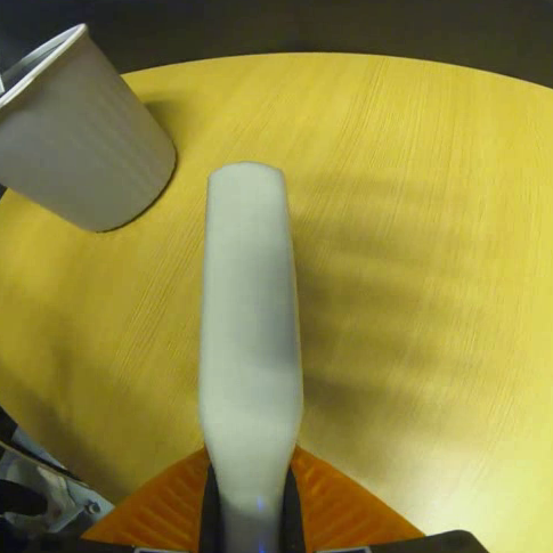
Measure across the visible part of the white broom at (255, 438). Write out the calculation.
Real size ≈ 2.6 cm
Edge pixels: (203, 438), (297, 438)
Size in the image = 297 - 203 = 94 px
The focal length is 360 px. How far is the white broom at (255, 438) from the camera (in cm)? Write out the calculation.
Depth = focal length × real size / size in the image = 360 × 2.6 / 94 = 10.0 cm
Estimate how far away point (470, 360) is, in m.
0.217
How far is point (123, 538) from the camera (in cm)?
7.5
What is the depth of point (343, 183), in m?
0.284
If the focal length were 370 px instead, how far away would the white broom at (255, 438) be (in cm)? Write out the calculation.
Depth = focal length × real size / size in the image = 370 × 2.6 / 94 = 10.2 cm
